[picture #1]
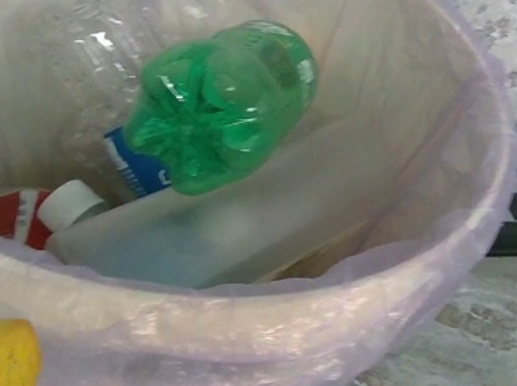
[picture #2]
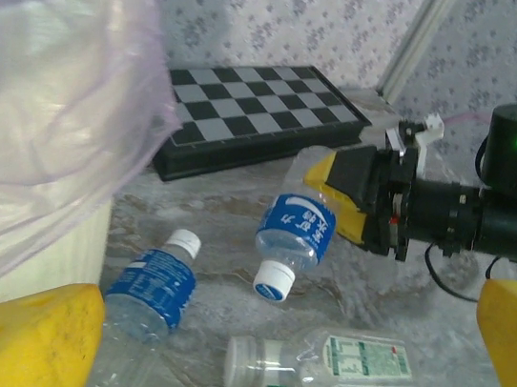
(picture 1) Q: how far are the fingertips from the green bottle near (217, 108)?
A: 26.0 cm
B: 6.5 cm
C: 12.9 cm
C
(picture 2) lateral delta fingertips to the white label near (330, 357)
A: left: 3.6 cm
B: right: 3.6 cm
B
